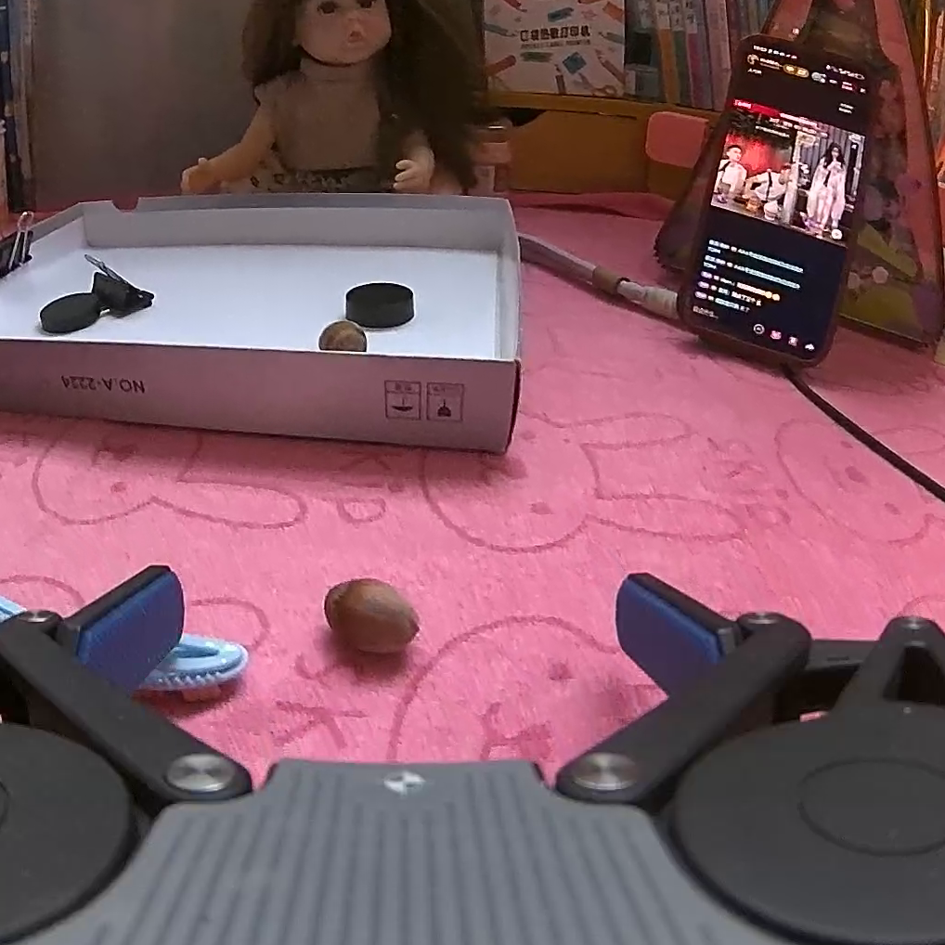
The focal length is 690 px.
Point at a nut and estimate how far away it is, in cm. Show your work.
Location: (369, 614)
Endpoints: (326, 616), (416, 616)
Span in pixels = 416 - 326 = 90 px
Real span: about 2.2 cm
Distance = focal length * real span / span in pixels = 690 * 2.2 / 90 = 16.9 cm
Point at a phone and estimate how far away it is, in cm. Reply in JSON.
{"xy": [777, 228], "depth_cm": 29.5}
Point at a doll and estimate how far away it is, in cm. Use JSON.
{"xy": [365, 73], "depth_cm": 45.5}
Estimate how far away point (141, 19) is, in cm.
52.0
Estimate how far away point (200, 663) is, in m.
0.15
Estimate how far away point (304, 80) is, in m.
0.47
